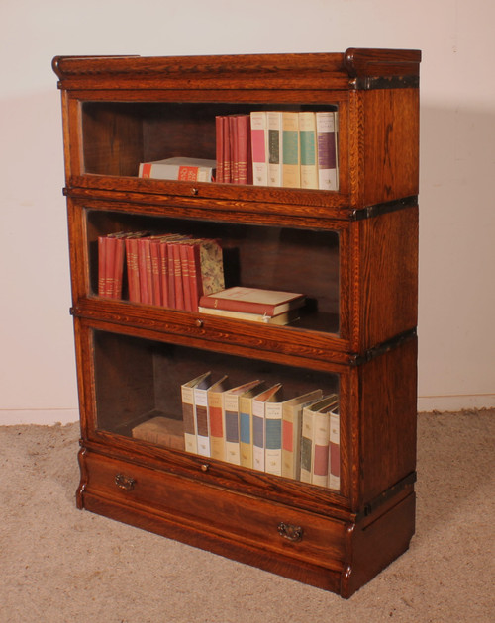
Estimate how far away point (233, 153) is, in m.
2.48
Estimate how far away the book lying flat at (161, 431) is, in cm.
286.1
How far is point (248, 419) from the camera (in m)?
2.63
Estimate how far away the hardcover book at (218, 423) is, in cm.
270.1
